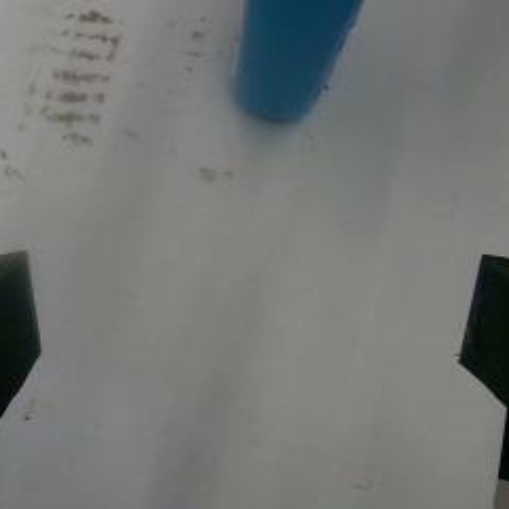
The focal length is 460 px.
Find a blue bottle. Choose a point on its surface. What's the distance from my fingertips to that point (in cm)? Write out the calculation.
Where the fingertips would meet: at (243, 285), depth ≈ 11.4 cm
Blue bottle: at (291, 58), depth ≈ 18.2 cm
Ahead = object depth − fingertip depth = 18.2 − 11.4 = 6.8 cm
Right of the fingertips ≈ 2.5 cm
Down from the fingertips ≈ -8.5 cm
Straight-line distance = √(ahead² + right² + down²) = √(6.8² + 2.5² + (-8.5)²) = 11.2 cm
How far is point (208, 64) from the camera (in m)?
0.237
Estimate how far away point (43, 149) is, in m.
0.231
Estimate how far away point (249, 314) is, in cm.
22.1
